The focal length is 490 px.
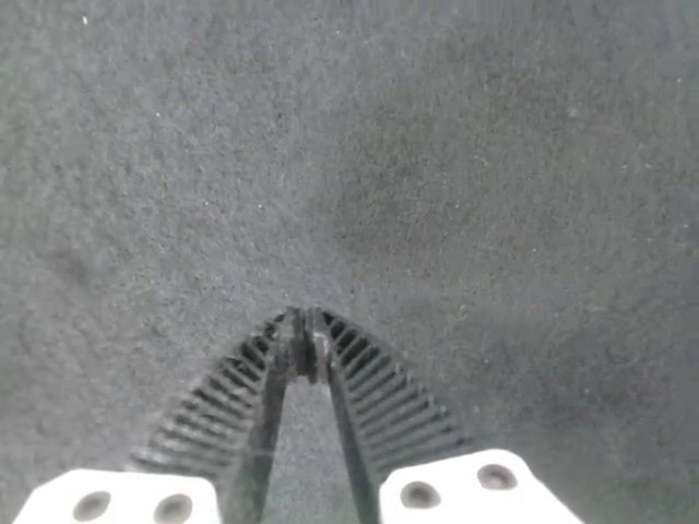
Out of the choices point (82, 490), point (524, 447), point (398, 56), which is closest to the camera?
point (82, 490)

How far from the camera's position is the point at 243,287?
0.485ft

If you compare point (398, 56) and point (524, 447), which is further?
point (524, 447)

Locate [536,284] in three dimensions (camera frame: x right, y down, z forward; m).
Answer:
(0.058, 0.009, 0.149)

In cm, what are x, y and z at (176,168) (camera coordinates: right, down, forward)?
(-4.8, -2.4, 14.2)

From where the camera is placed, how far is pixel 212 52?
137 millimetres

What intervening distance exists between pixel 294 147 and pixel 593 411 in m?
0.12

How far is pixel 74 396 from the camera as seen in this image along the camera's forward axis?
0.15 meters

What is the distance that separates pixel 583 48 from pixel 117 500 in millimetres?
151

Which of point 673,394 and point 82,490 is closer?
point 82,490

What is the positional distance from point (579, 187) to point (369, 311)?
0.07 m

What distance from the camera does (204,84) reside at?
13.8 centimetres

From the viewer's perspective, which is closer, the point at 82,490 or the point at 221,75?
the point at 82,490

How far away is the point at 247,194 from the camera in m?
0.14

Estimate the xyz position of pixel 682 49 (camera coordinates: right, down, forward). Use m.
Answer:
(0.095, -0.057, 0.138)

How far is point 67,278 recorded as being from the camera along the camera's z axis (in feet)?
0.48

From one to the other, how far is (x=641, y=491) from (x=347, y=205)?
133 millimetres

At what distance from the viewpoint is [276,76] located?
138mm

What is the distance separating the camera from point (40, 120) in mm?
140

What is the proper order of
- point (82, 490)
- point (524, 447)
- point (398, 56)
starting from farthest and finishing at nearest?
point (524, 447), point (398, 56), point (82, 490)

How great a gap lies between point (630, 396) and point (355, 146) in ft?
0.38

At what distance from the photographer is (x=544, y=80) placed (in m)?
0.14

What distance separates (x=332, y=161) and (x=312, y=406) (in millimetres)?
76
